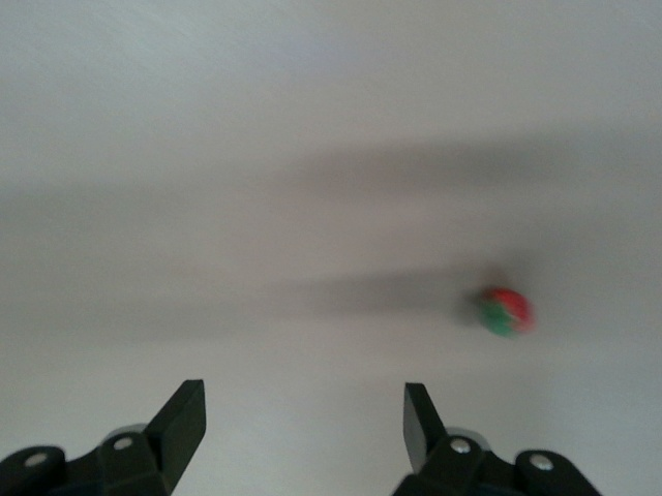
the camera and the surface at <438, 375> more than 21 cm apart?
Yes
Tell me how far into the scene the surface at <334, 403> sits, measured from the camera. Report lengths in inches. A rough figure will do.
13 in
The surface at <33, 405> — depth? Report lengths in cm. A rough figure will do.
33 cm
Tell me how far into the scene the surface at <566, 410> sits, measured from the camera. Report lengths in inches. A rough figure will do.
13 in
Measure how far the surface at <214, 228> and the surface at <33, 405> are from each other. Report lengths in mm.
235 mm
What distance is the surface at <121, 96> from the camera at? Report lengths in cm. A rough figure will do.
24 cm
